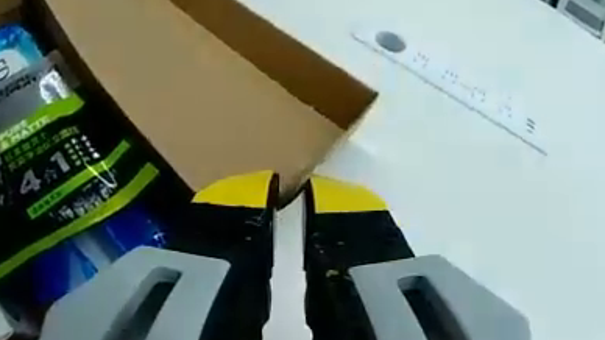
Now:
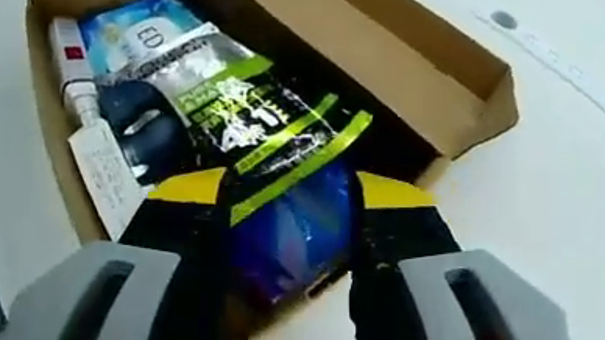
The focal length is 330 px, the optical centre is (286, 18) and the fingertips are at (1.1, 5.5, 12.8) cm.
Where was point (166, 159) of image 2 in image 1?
out of view
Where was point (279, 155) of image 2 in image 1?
[65, 203]
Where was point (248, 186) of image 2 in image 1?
[34, 232]
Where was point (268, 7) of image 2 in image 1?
[80, 42]
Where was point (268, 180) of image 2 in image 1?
[53, 227]
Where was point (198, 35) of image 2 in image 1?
[33, 70]
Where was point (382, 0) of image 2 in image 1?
[235, 27]
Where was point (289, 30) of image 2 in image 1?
[90, 71]
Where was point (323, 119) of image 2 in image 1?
[111, 168]
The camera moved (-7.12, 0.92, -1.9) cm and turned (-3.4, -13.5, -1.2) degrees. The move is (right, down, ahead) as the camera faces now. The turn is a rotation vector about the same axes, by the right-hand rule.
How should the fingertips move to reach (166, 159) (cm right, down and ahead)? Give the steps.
Match in image 1: out of view, so can't triangulate
Estimated depth ≈ 15.3 cm
Right of the camera ≈ -6.3 cm
Down from the camera ≈ 7.4 cm
From the fingertips = (right, down, depth) − fingertips = (-6.3, 7.4, 15.3) − (1.1, 5.5, 12.8) = (-7.4, 1.9, 2.5) cm
Would the fingertips close on that exact spot? no
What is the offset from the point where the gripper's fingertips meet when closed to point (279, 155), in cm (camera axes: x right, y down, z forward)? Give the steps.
Match in image 1: (65, 203)
Lens distortion: too large to triangulate
Estimated depth ≈ 15.2 cm
Right of the camera ≈ -0.4 cm
Down from the camera ≈ 6.7 cm
From the fingertips = (right, down, depth) − fingertips = (-0.4, 6.7, 15.2) − (1.1, 5.5, 12.8) = (-1.5, 1.2, 2.4) cm
Would the fingertips close on that exact spot? no
